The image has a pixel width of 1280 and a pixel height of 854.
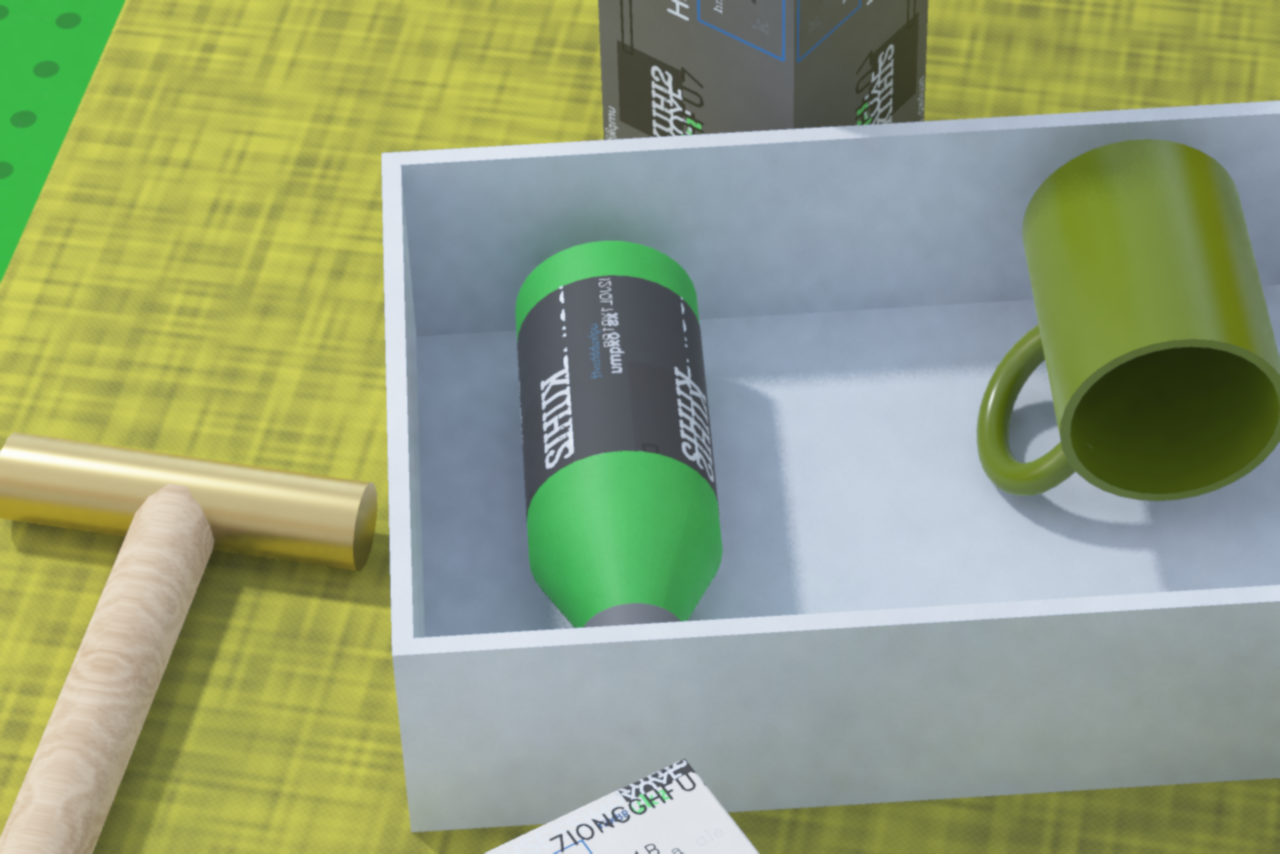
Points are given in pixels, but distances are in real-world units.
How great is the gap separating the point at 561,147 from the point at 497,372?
7.9 centimetres

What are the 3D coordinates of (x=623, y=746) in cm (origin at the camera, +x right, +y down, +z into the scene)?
(-0.5, 8.7, 107.0)

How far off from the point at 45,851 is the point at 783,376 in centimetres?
28.5

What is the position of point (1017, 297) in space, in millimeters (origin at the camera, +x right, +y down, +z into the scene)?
(118, -41, 1228)

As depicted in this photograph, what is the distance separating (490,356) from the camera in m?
1.217

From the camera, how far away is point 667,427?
1122mm

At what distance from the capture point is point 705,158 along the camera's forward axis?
3.866 feet

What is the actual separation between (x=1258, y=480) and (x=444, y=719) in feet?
0.892

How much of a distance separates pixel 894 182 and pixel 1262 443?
5.60 inches

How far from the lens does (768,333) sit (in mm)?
1221

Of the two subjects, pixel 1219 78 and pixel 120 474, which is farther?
pixel 1219 78

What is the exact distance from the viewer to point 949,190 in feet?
3.917

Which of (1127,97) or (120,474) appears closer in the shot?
(120,474)

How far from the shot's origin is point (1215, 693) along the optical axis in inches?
42.08

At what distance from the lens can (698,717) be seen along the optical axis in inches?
41.84

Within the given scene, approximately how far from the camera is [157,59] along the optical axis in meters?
1.325

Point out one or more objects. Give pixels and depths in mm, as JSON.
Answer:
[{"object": "bottle", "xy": [616, 436], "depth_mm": 1114}]
